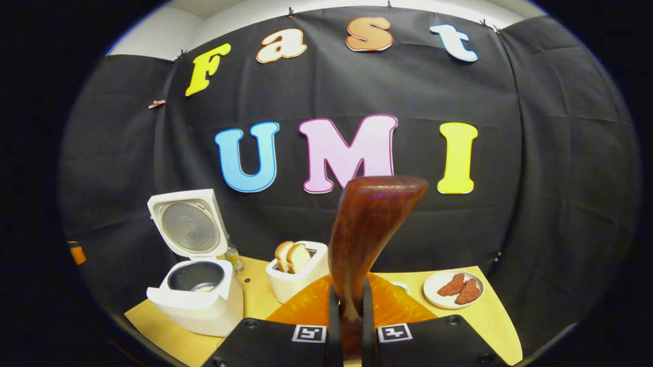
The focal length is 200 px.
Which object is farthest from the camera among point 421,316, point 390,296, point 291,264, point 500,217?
point 500,217

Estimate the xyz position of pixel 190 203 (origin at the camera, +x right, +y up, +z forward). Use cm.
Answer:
(-38.6, -6.2, 45.5)

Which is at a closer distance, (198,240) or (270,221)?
(198,240)

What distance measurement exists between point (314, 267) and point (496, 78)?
120.1 cm

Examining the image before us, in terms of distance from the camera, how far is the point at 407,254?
0.738m

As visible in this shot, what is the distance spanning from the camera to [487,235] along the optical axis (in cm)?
65.6

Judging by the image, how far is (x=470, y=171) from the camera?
0.642m

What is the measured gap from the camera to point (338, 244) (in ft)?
0.270

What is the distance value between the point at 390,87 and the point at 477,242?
2.839 ft

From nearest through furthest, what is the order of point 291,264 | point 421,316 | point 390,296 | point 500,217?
point 421,316
point 390,296
point 291,264
point 500,217

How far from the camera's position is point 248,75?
28.32 inches

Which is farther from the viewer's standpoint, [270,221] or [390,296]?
[270,221]

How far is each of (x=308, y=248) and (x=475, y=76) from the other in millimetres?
1079

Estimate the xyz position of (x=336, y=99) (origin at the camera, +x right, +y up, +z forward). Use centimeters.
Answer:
(3.0, 37.5, 71.1)

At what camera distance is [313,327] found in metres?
0.066

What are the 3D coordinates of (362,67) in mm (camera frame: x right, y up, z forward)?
(133, 542, 674)

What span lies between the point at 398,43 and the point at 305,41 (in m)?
0.423

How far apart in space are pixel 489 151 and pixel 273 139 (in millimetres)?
909

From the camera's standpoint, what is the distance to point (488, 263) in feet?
2.199

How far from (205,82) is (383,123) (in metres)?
0.906

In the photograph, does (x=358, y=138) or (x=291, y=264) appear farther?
(x=358, y=138)

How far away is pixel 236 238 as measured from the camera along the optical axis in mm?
847

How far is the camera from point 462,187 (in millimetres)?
658
